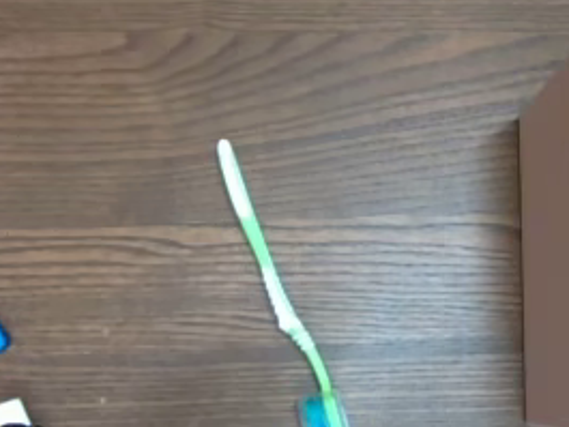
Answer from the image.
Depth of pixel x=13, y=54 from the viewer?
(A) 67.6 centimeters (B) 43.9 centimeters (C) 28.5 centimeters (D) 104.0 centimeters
(B)
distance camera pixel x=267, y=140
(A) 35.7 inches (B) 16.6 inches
(B)
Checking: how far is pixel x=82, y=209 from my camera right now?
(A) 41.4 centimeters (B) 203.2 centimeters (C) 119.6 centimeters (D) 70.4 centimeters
(A)
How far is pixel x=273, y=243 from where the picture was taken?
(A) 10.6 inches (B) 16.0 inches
(B)
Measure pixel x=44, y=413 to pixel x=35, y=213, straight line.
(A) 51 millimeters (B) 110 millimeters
(B)
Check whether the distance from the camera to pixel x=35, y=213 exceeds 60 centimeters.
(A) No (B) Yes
(A)
